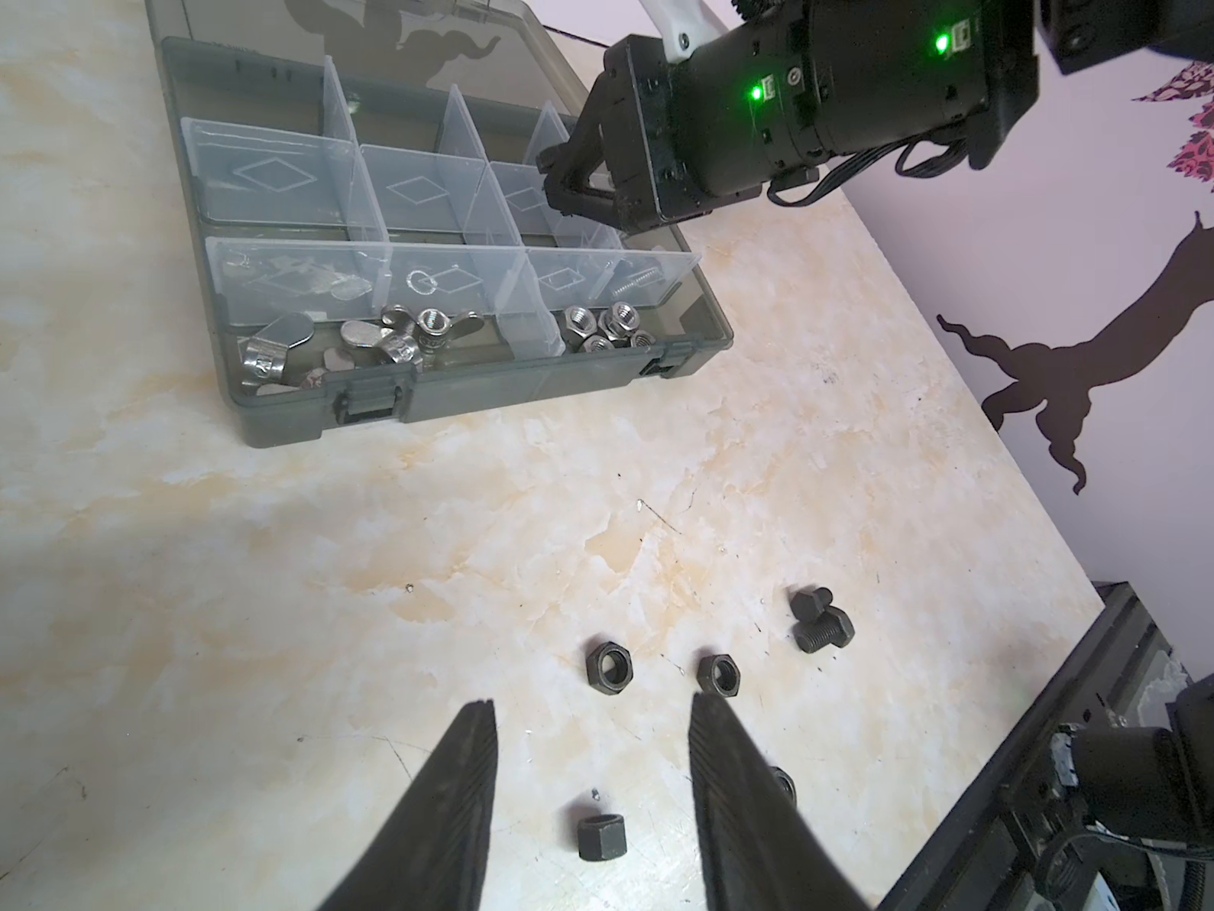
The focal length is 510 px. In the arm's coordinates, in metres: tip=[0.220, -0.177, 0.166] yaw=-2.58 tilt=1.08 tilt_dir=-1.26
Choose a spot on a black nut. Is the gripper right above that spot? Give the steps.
Black nut: at (609, 660)
Going straight down, the gripper lands at: (424, 759)
Error right in the picture ~ 0.086 m
Error up in the picture ~ 0.041 m
Picture right, in the arm's axes = (cos(yaw), sin(yaw)) = (cos(-2.58), sin(-2.58)) = (-0.846, -0.533)
Picture up, in the arm's axes = (-sin(yaw), cos(yaw)) = (0.533, -0.846)
Move = error right * picture right + error up * picture up = 0.086 * (-0.846, -0.533) + 0.041 * (0.533, -0.846) = (-0.051, -0.081) m
New position = tip + move = (0.220, -0.177) + (-0.051, -0.081) = (0.169, -0.258) m
Length of the move = sqrt((-0.051)**2 + (-0.081)**2) = 0.096 m
Lined up (within 0.02 m)? 0.096 >= 0.02, so no
